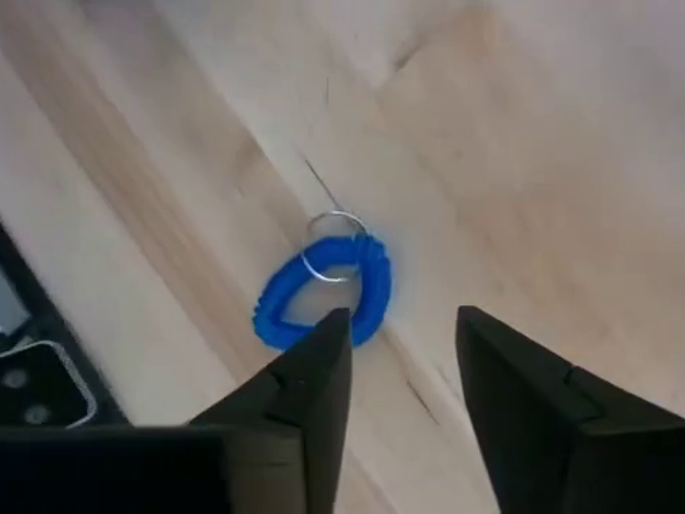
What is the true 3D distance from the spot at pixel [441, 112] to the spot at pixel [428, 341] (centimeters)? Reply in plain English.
Around 8.4 centimetres.

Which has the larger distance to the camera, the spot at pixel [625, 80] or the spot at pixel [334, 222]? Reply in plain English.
I'd go with the spot at pixel [334, 222].

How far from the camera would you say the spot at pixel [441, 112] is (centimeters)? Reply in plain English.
Close to 16.0 centimetres.

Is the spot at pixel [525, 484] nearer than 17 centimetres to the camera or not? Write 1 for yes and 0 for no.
1

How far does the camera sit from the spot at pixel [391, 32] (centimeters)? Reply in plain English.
The camera is 16.2 centimetres from the spot at pixel [391, 32].

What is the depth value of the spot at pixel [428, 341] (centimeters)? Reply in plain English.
About 17.5 centimetres from the camera.

